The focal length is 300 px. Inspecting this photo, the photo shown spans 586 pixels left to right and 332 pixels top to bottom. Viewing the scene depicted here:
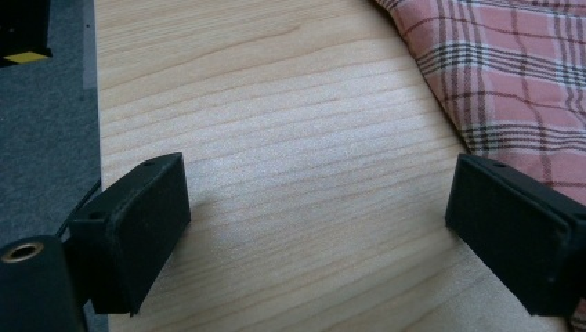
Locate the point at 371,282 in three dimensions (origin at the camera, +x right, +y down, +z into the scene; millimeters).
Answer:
(24, 35, 91)

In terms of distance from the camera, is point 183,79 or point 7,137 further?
point 7,137

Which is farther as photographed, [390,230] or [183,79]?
[183,79]

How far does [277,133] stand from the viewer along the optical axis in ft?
0.373

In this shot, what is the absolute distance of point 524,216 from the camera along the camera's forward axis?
65 millimetres

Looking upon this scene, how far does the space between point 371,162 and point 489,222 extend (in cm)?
4.3

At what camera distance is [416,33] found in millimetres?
119

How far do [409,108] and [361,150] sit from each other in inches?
1.11

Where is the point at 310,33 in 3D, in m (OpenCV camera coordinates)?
(0.008, -0.060, 0.136)

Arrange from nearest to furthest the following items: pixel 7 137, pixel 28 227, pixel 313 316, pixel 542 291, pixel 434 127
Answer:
pixel 542 291 → pixel 313 316 → pixel 434 127 → pixel 28 227 → pixel 7 137

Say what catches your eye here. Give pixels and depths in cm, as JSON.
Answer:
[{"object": "plaid cloth", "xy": [512, 76], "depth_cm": 10.6}]

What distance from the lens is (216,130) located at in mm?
114

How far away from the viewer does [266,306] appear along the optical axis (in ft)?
0.290

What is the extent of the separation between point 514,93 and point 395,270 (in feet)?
0.241

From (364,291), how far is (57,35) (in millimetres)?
1424

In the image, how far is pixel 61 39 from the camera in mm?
1074

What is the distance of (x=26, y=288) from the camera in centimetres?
4.9

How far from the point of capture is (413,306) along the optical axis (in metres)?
0.088
